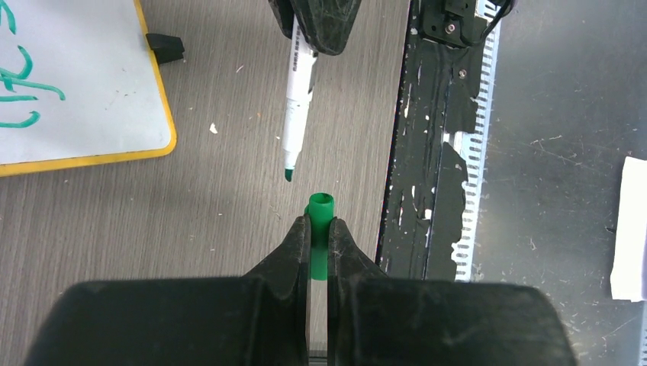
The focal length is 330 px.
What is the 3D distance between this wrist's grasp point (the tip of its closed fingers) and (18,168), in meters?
0.170

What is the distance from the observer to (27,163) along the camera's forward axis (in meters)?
0.184

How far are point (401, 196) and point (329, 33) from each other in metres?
0.294

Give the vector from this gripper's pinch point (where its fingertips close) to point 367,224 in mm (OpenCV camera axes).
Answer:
(52, 26, 218)

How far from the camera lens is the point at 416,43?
0.385m

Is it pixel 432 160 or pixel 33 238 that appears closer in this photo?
pixel 33 238

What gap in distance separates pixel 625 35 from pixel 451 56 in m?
0.319

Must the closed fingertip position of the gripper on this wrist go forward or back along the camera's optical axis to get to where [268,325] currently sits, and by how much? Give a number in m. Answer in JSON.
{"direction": "back", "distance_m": 0.106}

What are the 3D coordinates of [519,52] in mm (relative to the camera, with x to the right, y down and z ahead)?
(258, -174, 430)

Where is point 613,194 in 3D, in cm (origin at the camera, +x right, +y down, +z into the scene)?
(43.2, 1.3, 48.4)

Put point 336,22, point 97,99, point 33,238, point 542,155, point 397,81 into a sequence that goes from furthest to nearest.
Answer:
point 542,155 > point 397,81 > point 33,238 > point 97,99 > point 336,22

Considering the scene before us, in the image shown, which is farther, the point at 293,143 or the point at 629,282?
the point at 629,282

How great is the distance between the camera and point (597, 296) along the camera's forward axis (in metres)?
0.476

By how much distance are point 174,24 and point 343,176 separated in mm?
221

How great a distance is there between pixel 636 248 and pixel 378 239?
43.1 cm

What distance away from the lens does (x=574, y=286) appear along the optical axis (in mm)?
462

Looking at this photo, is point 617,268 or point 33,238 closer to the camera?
point 33,238

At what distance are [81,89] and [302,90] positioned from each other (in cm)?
18.8

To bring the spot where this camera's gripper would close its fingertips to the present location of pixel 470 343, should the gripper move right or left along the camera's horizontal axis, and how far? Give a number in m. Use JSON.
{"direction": "right", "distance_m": 0.016}

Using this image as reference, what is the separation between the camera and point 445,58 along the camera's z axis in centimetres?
39.5

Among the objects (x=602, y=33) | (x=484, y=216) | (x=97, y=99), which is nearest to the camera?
(x=97, y=99)

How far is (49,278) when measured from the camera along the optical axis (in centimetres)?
27.8

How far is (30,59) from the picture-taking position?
7.72 inches

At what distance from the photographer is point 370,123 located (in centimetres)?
36.8

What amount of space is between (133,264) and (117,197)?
0.062m

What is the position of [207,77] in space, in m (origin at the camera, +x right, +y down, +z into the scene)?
(-0.111, -0.104, 0.315)

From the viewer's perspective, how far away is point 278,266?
0.089 metres
